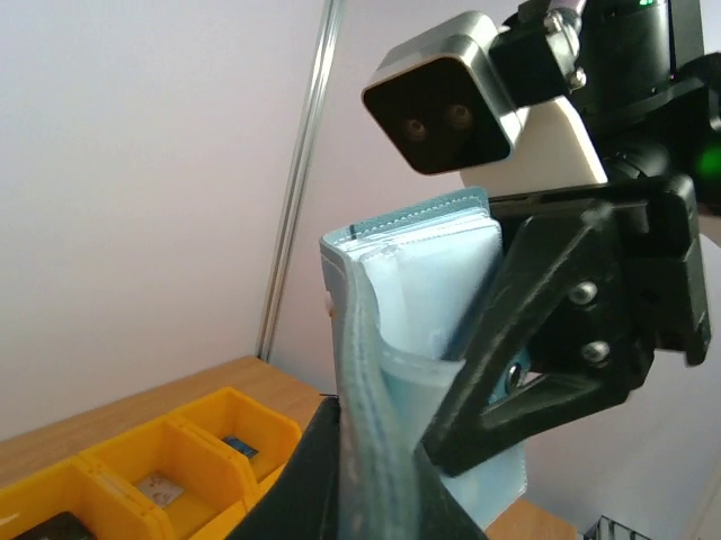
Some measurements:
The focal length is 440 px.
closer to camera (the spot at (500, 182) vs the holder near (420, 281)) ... the holder near (420, 281)
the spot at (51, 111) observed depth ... 0.524 meters
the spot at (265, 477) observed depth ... 0.625 meters
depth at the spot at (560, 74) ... 0.122 meters
